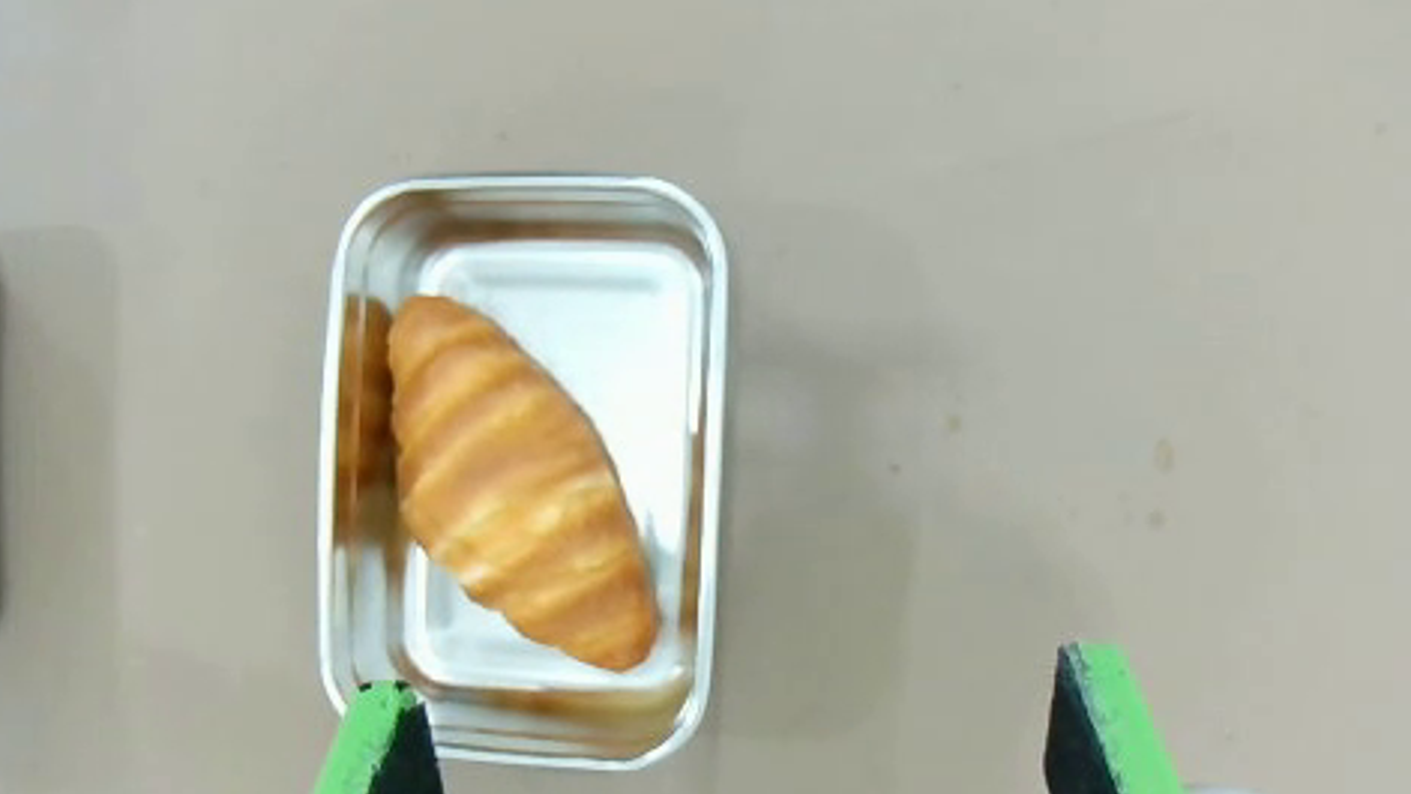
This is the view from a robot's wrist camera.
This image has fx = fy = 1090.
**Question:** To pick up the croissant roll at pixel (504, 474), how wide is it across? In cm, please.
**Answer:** Close to 6.9 cm.

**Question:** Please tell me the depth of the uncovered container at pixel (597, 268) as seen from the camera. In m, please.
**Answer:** Around 0.385 m.

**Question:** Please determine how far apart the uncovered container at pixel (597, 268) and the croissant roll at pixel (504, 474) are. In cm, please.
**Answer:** Just about 8.6 cm.

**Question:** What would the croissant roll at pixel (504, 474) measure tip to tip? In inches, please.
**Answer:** Probably 5.1 in.

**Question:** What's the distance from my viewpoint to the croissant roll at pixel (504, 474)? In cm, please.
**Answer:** Its depth is about 34.8 cm.

